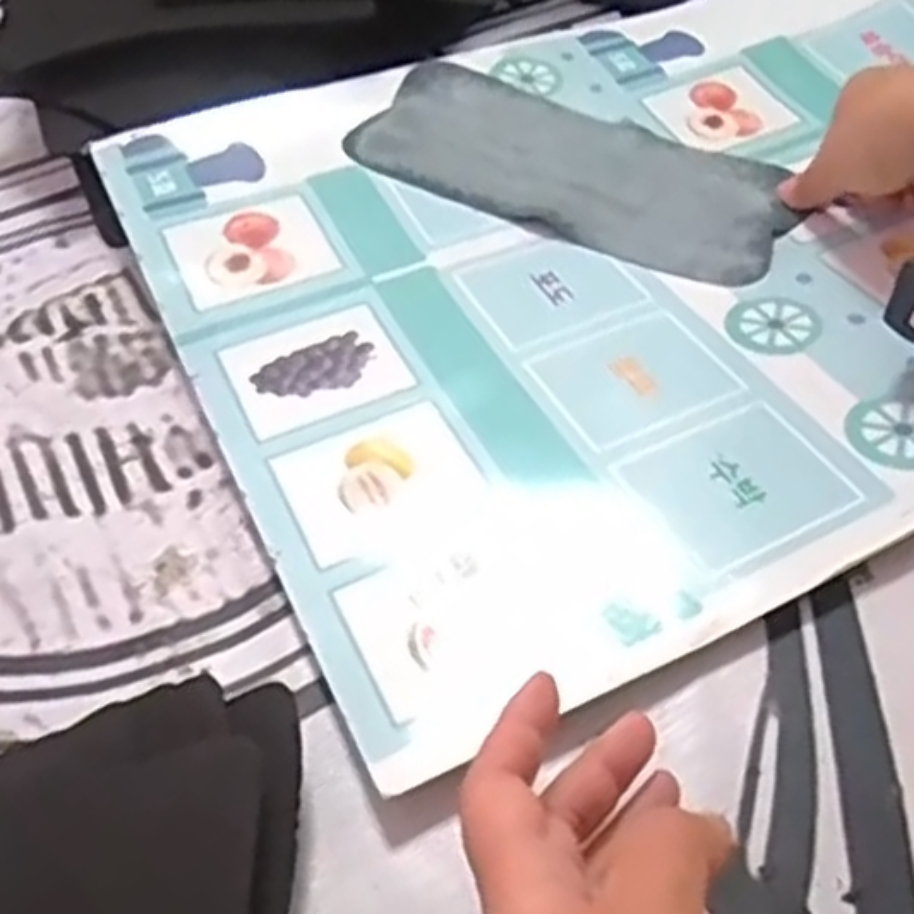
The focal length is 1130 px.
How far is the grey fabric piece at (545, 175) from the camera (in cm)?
57.6
